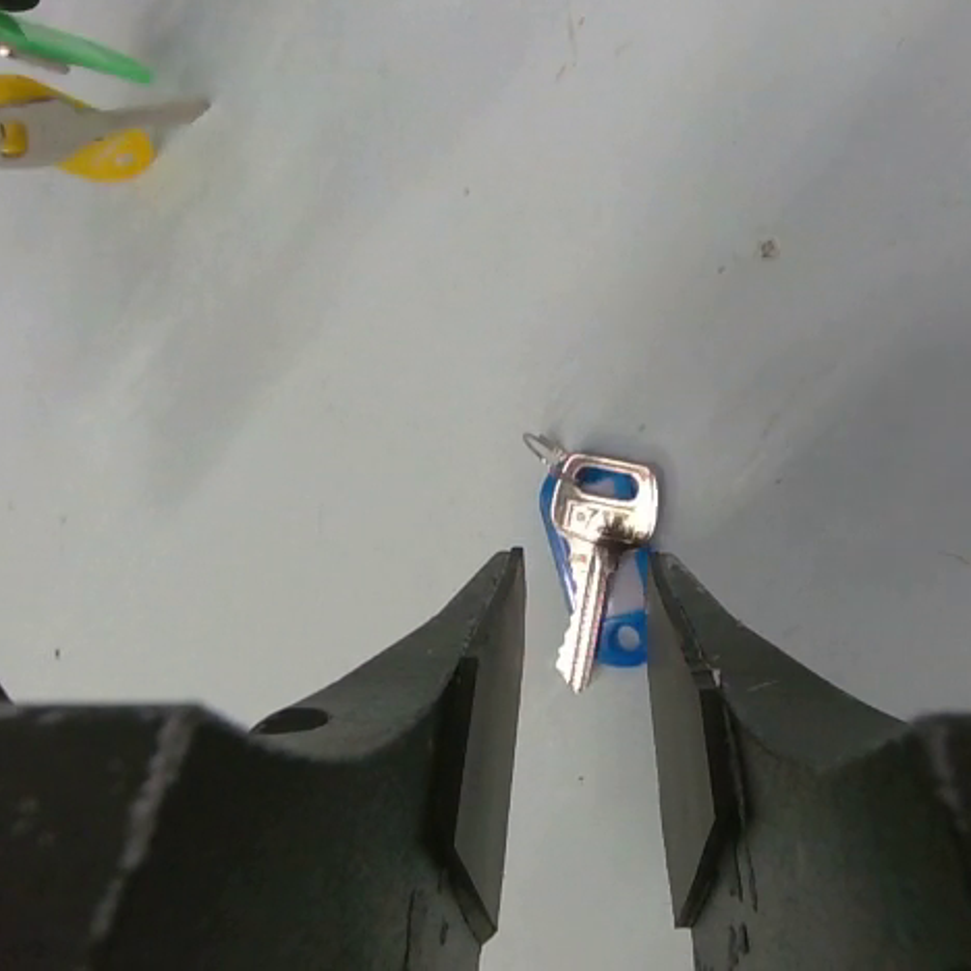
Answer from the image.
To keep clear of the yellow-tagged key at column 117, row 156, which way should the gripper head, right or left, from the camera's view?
right

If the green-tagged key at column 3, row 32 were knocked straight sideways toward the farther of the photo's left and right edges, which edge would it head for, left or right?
right

